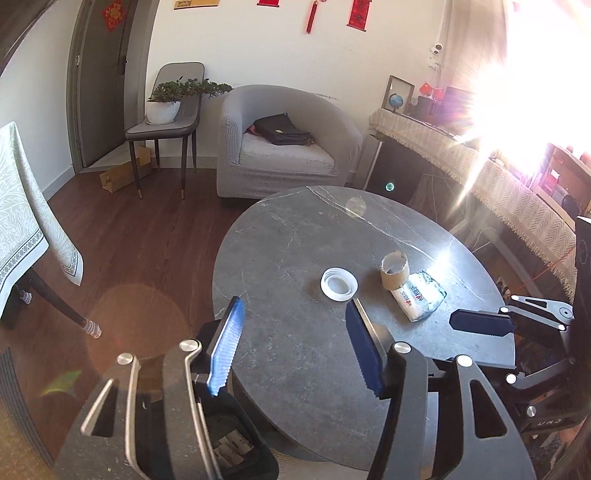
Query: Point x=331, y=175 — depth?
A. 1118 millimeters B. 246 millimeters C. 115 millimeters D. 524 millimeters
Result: A. 1118 millimeters
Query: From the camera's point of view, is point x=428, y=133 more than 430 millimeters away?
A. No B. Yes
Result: B. Yes
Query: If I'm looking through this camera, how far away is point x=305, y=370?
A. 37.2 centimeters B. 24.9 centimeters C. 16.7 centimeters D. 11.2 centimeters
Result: C. 16.7 centimeters
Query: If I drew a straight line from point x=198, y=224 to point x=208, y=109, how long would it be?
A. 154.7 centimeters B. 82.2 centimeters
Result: B. 82.2 centimeters
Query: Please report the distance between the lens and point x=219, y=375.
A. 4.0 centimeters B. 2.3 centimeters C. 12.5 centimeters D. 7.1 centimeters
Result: D. 7.1 centimeters
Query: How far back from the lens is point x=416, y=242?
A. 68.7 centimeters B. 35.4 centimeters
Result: B. 35.4 centimeters
